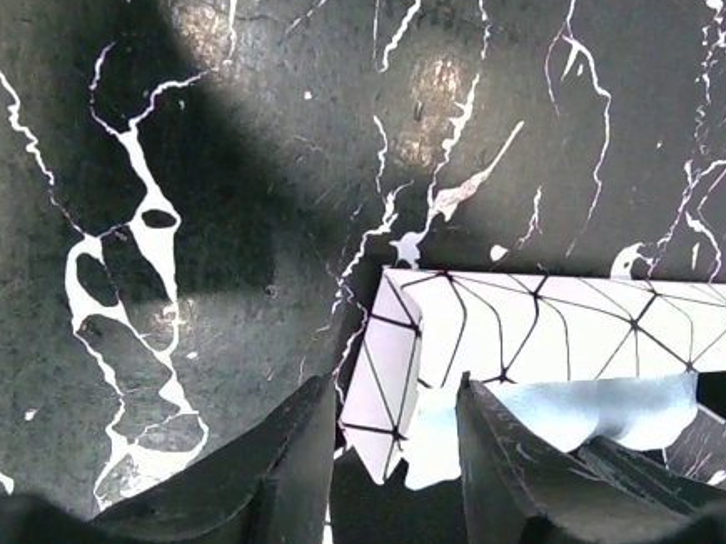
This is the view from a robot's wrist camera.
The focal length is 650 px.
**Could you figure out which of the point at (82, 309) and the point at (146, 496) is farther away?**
As for the point at (82, 309) and the point at (146, 496), the farther away is the point at (82, 309).

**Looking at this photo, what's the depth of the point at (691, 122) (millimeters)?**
The distance from the camera to the point at (691, 122) is 204 mm.

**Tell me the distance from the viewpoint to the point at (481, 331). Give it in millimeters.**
From where the picture was taken, the point at (481, 331) is about 164 mm away.

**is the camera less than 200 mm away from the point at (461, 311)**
Yes.

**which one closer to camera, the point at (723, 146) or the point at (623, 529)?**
Between the point at (723, 146) and the point at (623, 529), the one more in the foreground is the point at (623, 529).

